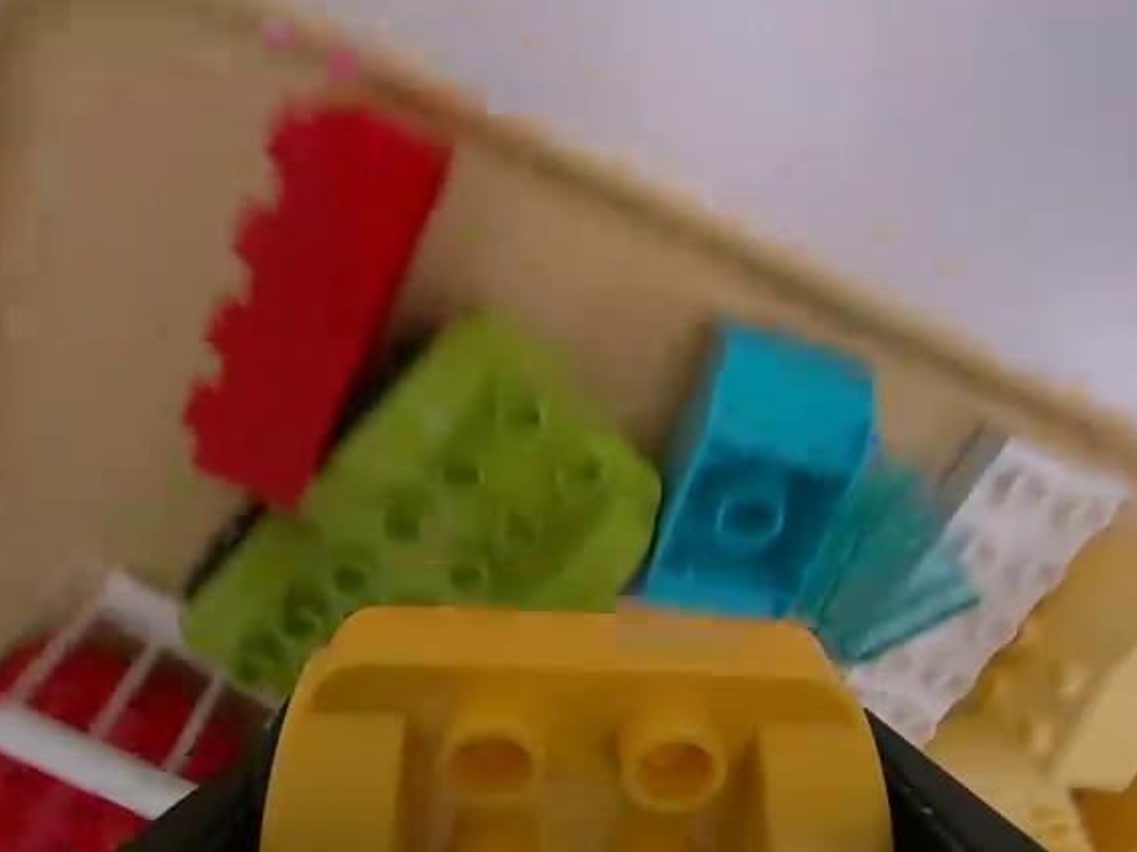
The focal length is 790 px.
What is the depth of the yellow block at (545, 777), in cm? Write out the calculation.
Actual size ≈ 5.3 cm
Edges: (271, 777), (881, 777)
Size in the image = 881 − 271 = 610 px
Depth = focal length × actual size / size in the image = 790 × 5.3 / 610 = 6.9 cm
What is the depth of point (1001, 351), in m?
0.158
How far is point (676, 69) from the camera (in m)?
0.134
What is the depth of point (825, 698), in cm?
7.3
